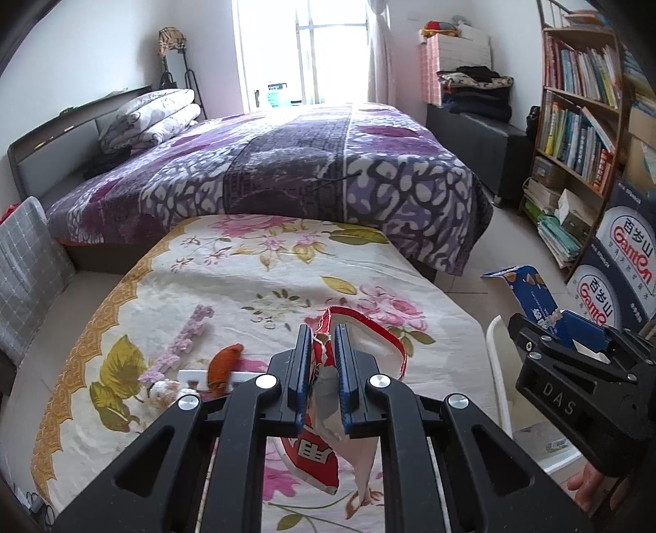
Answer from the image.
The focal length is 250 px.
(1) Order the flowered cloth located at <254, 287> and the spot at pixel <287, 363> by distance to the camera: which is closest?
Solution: the spot at pixel <287, 363>
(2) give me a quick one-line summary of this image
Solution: A gripper holds a crumpled red and white wrapper over a table with a floral cloth, in a bedroom with a bed, a window and a full bookshelf.
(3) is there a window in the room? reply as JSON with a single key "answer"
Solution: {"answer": "yes"}
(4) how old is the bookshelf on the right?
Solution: Can't tell the bookshelf's age from a photo.
